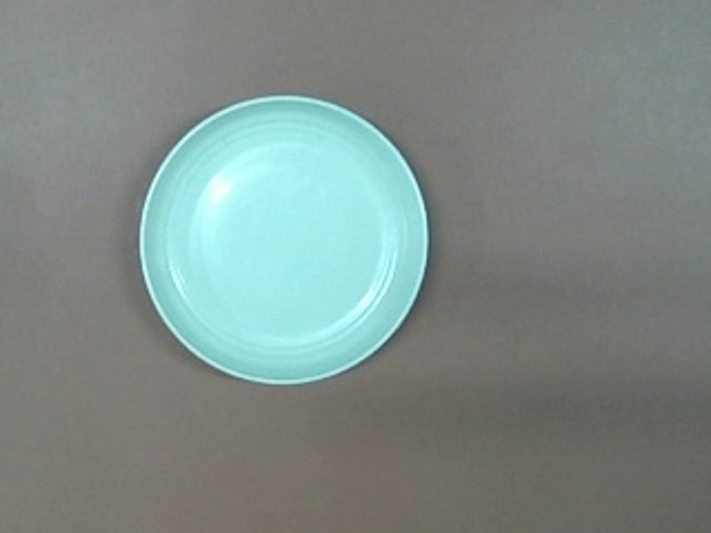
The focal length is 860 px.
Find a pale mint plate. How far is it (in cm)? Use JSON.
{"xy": [283, 214], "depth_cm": 61.1}
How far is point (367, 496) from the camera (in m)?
0.646
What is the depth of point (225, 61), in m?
0.600
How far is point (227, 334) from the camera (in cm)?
61.8
